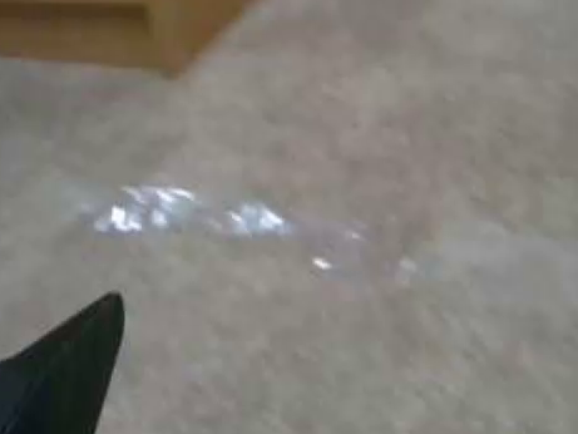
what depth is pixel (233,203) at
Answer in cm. 44.0 cm
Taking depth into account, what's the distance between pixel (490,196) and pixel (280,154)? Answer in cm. 16.1 cm
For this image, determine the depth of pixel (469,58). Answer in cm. 51.7 cm
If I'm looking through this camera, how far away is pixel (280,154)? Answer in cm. 47.2 cm
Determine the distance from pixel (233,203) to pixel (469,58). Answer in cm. 22.7 cm
